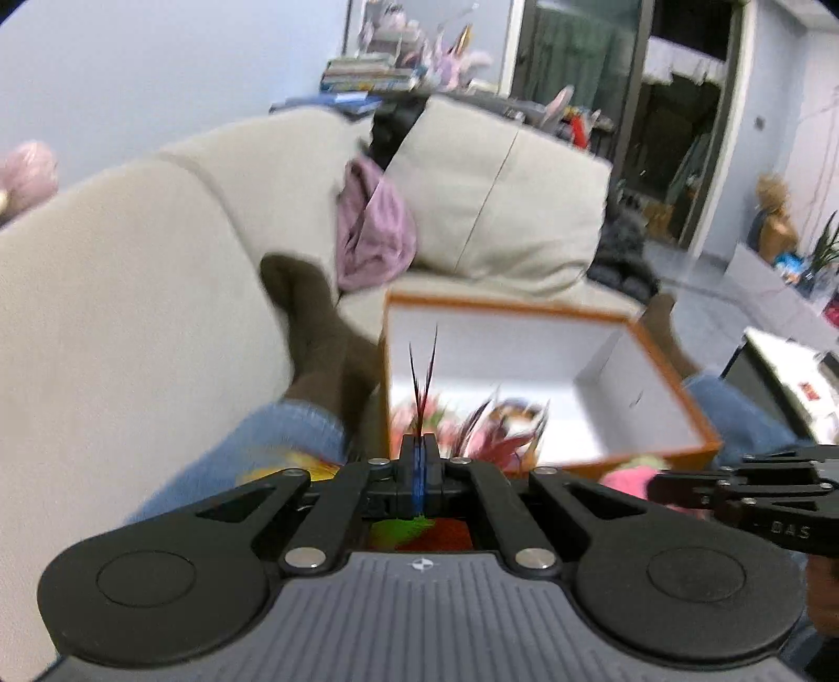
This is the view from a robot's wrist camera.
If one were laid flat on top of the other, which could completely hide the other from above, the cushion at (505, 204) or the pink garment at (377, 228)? the cushion
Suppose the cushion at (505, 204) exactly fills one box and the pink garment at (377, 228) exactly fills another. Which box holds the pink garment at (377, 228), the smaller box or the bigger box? the smaller box
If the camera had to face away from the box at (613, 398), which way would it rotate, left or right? left
